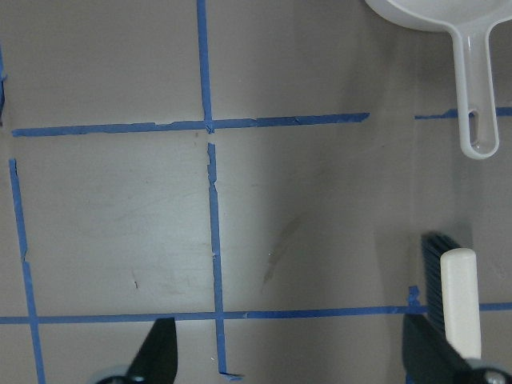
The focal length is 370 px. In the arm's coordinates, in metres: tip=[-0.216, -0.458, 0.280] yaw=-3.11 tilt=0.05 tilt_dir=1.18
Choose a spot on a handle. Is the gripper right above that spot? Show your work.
Handle: at (472, 58)
Where the gripper would land: (273, 204)
Offset right in the image ≈ 0.190 m
Offset up in the image ≈ 0.152 m
Image right, in the arm's axes = (cos(yaw), sin(yaw)) = (cos(-3.11), sin(-3.11)) = (-1.000, -0.032)
Image up, in the arm's axes = (-sin(yaw), cos(yaw)) = (0.032, -1.000)
Move = offset right × image right + offset up × image up = 0.190 × (-1.000, -0.032) + 0.152 × (0.032, -1.000) = (-0.185, -0.158) m
Goal = tip + move = (-0.216, -0.458) + (-0.185, -0.158) = (-0.401, -0.616) m
Distance to move = √((-0.185)² + (-0.158)²) = 0.243 m
Lined up (within 0.02 m)? 0.243 ≥ 0.02, so no
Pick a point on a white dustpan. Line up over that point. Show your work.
White dustpan: at (468, 20)
Where the gripper would land: (273, 204)
Offset right in the image ≈ 0.212 m
Offset up in the image ≈ 0.202 m
Image right, in the arm's axes = (cos(yaw), sin(yaw)) = (cos(-3.11), sin(-3.11)) = (-1.000, -0.032)
Image up, in the arm's axes = (-sin(yaw), cos(yaw)) = (0.032, -1.000)
Move = offset right × image right + offset up × image up = 0.212 × (-1.000, -0.032) + 0.202 × (0.032, -1.000) = (-0.206, -0.209) m
Goal = tip + move = (-0.216, -0.458) + (-0.206, -0.209) = (-0.422, -0.667) m
Distance to move = √((-0.206)² + (-0.209)²) = 0.293 m
Lined up before moving (within 0.02 m)? 0.293 ≥ 0.02, so no
